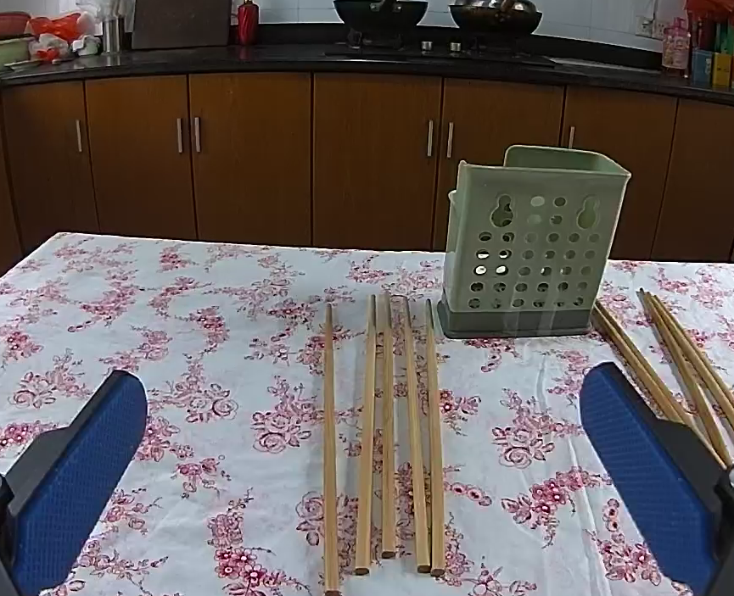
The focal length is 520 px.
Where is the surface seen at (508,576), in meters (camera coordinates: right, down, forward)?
(0.068, 0.140, 0.226)

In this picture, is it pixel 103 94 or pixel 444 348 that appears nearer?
pixel 444 348

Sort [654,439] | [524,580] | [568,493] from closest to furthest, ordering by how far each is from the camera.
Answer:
[654,439] → [524,580] → [568,493]

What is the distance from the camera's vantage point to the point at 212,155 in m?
1.513

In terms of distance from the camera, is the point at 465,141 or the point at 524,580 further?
the point at 465,141

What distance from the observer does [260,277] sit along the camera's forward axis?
0.483 metres

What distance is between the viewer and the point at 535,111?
1.429 metres

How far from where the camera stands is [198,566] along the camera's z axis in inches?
8.78

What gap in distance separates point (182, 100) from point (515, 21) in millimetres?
1090

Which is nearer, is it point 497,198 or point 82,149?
point 497,198

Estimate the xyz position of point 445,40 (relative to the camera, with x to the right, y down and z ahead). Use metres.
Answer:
(0.280, -0.891, 1.652)

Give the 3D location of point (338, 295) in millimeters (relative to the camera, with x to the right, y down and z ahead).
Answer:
(-25, -2, 463)

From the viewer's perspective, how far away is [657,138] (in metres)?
1.449

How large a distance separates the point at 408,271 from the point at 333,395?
19.4cm

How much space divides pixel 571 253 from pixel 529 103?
120.9cm

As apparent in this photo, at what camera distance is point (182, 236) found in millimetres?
1556

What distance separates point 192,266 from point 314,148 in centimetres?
108.4

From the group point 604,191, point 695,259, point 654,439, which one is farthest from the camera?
point 695,259

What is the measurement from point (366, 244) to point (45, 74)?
48.67 inches

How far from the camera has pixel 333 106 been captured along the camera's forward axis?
4.721ft

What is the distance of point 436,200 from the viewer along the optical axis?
1.576 m

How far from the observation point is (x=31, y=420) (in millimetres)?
290

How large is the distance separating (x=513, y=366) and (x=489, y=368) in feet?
0.064
